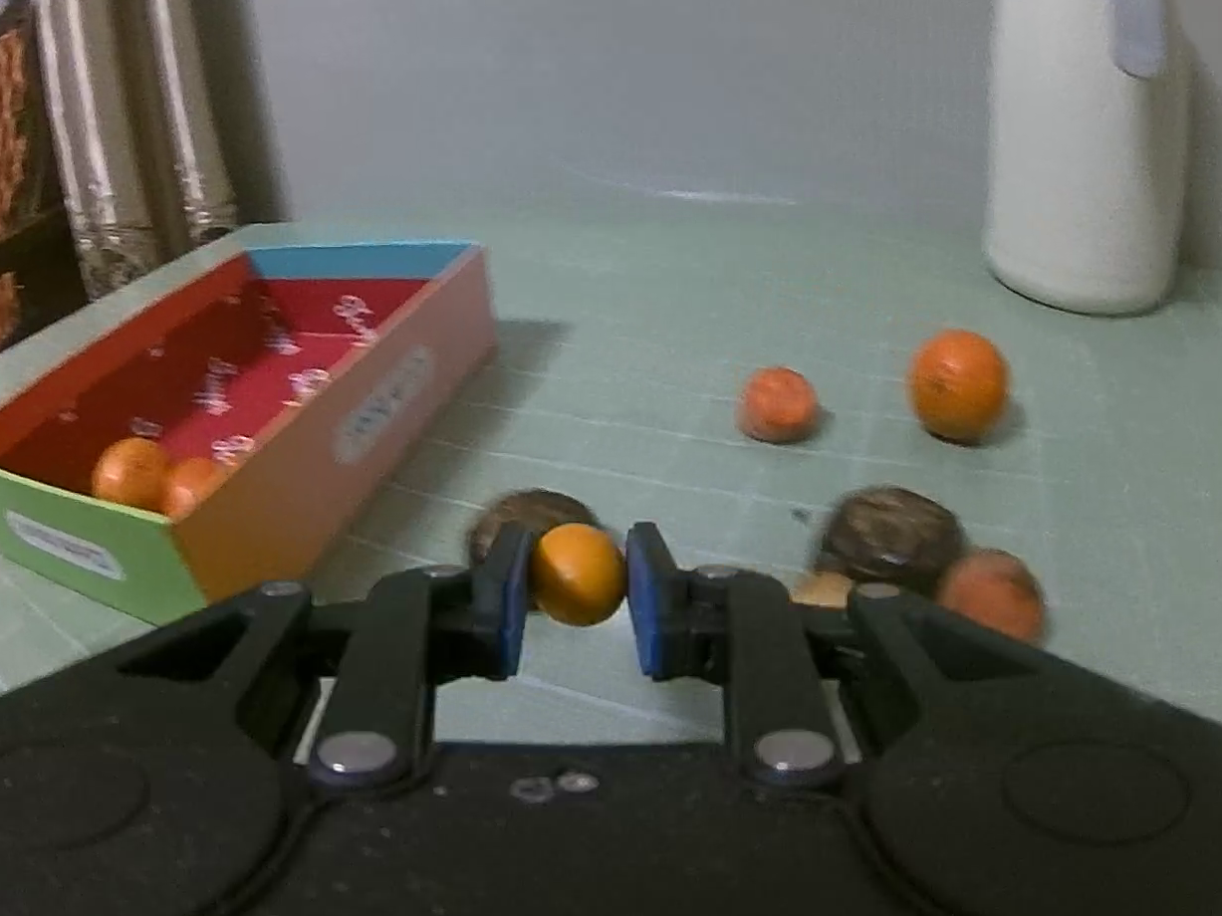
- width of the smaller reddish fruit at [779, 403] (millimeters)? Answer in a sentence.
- The breadth of the smaller reddish fruit at [779, 403] is about 33mm.
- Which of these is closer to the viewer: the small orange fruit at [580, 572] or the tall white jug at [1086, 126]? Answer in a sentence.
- From the camera's viewpoint, the closer of the small orange fruit at [580, 572] and the tall white jug at [1086, 126] is the small orange fruit.
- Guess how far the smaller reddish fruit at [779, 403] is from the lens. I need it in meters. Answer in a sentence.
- The estimated depth of the smaller reddish fruit at [779, 403] from the camera is 0.285m.
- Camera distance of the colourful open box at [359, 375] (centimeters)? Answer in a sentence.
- Measured from the camera, the colourful open box at [359, 375] is 27.3cm away.
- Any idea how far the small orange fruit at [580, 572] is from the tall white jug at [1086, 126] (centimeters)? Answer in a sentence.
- The distance of the small orange fruit at [580, 572] from the tall white jug at [1086, 126] is about 36.2cm.
